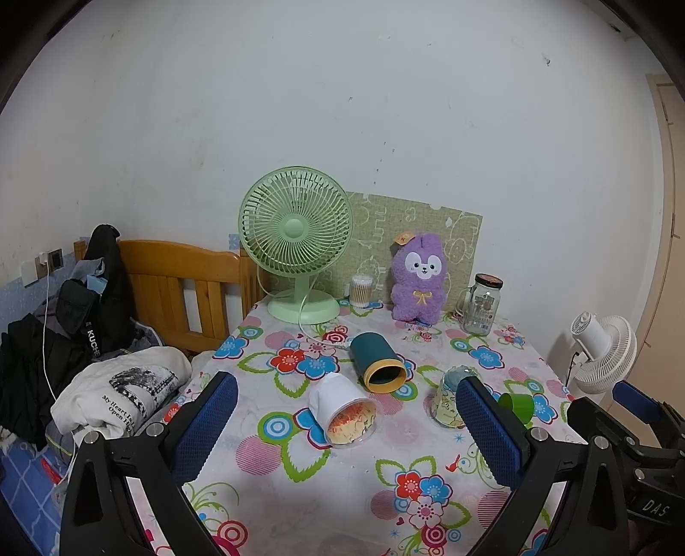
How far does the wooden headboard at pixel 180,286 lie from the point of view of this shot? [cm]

About 72.5cm

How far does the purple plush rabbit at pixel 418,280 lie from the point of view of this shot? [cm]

About 59.9cm

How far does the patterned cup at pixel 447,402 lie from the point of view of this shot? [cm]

About 31.3cm

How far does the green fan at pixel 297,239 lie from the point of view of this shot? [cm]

About 46.0cm

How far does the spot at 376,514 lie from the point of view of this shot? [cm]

About 20.2cm

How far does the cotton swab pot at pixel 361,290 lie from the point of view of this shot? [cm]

About 67.1cm

